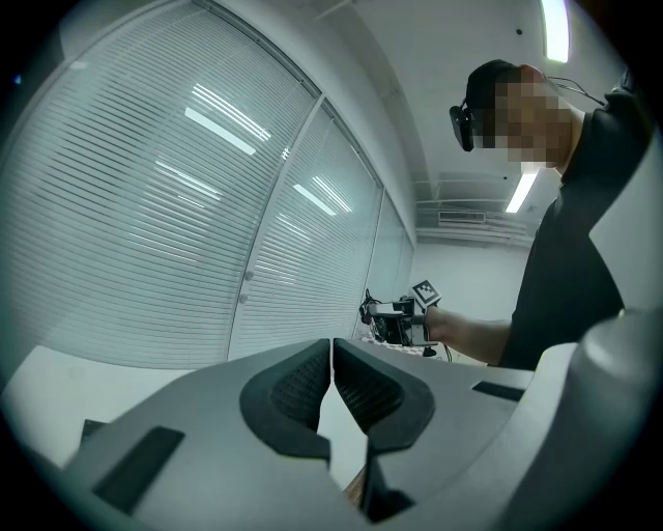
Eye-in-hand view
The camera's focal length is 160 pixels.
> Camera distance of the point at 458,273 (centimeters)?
The depth is 329.5 cm.
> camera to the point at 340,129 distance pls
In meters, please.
The camera is 1.068 m from the point at 340,129.
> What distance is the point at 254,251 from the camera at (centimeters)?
67.3 cm, roughly.
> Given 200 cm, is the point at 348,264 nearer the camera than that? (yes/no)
Yes
